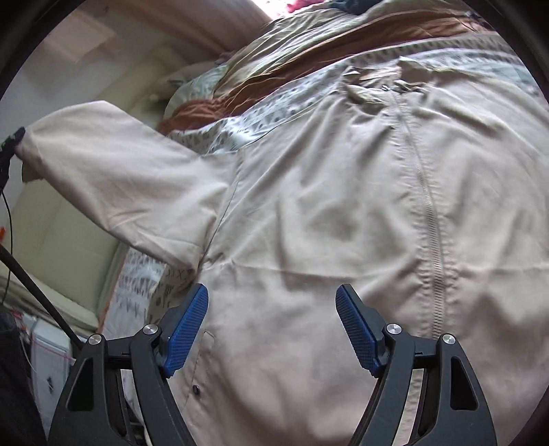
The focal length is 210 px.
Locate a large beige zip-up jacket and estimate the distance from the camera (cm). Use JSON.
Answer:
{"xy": [326, 206], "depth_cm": 25.8}

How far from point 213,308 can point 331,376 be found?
16.9 cm

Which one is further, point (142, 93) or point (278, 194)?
point (142, 93)

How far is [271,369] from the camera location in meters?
0.171

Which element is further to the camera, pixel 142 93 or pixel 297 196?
pixel 142 93

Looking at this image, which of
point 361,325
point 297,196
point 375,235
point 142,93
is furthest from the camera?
point 142,93

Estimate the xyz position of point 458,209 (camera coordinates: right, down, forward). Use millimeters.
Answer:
(179, -20, 152)

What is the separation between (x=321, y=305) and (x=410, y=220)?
0.119 metres

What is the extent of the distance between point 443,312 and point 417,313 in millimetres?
23

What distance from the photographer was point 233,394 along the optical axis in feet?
0.552

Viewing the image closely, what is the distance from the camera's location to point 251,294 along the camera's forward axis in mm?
240

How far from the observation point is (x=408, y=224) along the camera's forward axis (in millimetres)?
183

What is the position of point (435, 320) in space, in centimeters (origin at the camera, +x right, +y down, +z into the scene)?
(12.4, 7.0, 12.1)

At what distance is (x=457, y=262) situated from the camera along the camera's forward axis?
0.432 ft

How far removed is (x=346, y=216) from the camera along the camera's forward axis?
0.233 metres

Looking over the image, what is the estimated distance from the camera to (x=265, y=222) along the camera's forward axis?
0.992 ft

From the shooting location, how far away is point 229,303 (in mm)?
248

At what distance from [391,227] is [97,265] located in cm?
93.6
